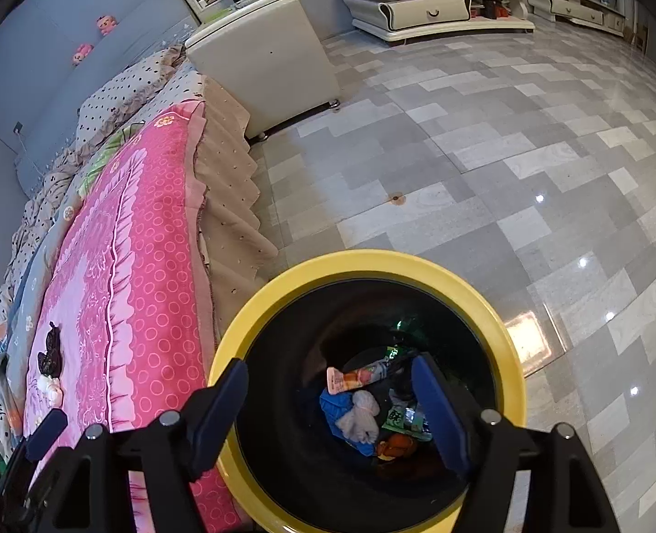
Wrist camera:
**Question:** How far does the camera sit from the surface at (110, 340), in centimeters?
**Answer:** About 25.6 cm

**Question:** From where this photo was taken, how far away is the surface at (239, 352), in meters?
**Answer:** About 0.249 m

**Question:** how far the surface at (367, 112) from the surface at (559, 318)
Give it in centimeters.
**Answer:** About 102.5 cm

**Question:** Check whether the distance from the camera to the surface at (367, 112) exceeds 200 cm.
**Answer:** No

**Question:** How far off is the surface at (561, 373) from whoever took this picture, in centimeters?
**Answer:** About 47.0 cm

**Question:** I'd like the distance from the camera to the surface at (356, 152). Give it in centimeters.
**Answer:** About 96.2 cm

